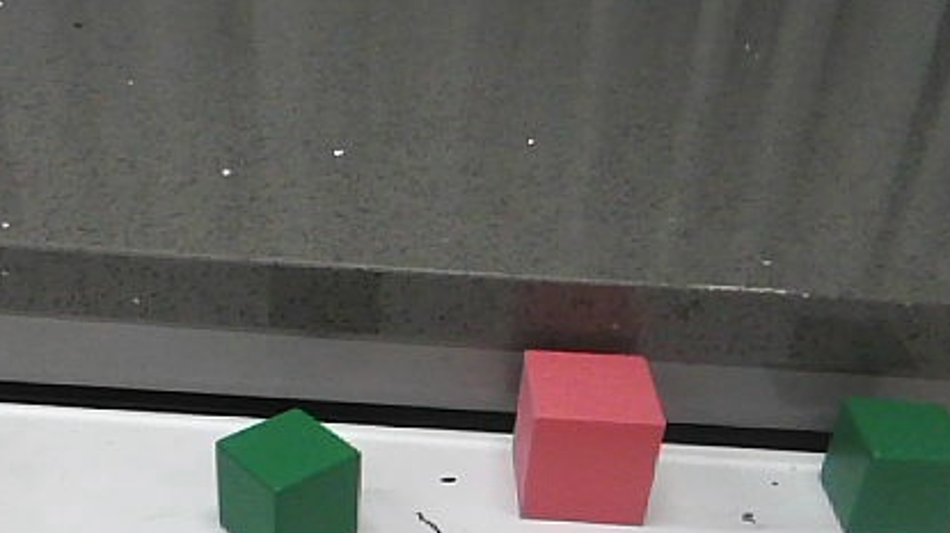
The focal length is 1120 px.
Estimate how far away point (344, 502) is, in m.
0.506
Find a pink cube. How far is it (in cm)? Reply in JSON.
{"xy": [591, 415], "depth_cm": 51.0}
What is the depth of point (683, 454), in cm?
58.9
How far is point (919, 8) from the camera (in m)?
1.015
